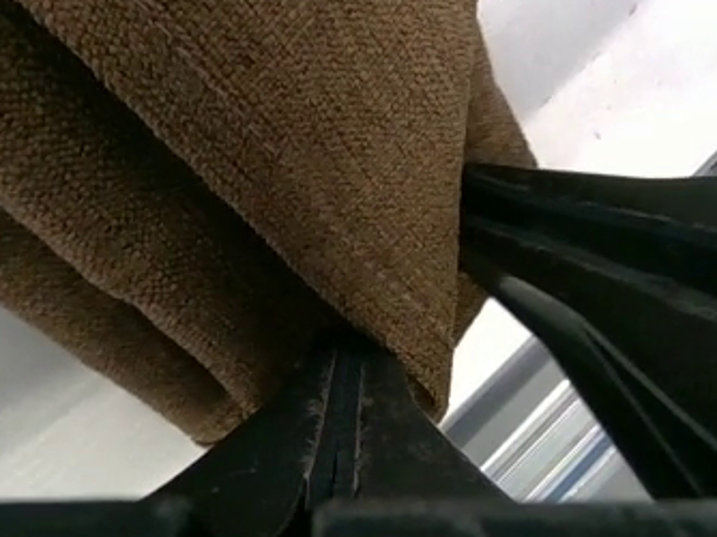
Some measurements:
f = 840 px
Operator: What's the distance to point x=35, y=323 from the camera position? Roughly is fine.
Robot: 12 centimeters
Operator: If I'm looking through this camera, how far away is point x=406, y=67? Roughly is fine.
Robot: 12 centimeters
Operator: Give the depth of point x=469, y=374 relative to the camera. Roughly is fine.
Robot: 23 centimeters
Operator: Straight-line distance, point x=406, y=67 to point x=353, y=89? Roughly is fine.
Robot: 1 centimeter
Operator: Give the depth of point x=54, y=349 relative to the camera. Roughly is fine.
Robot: 14 centimeters
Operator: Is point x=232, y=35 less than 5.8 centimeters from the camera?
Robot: no
